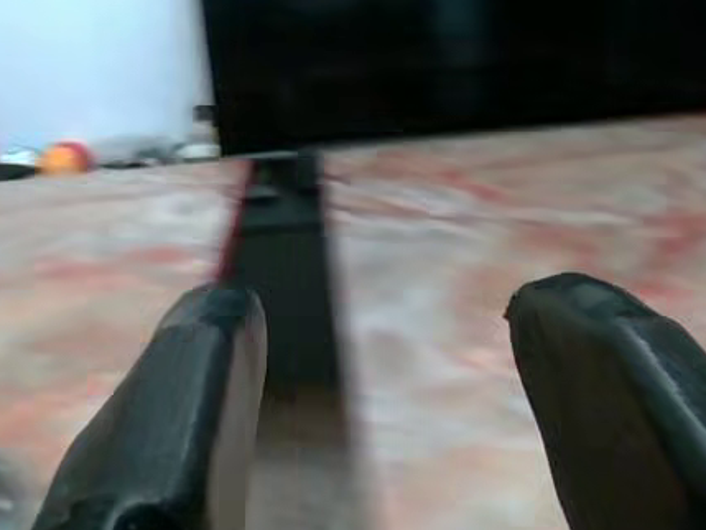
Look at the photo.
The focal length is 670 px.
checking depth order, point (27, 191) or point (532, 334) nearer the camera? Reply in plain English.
Going with point (532, 334).
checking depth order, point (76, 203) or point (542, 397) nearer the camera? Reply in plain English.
Going with point (542, 397).
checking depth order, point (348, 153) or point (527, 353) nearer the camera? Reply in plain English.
Going with point (527, 353).
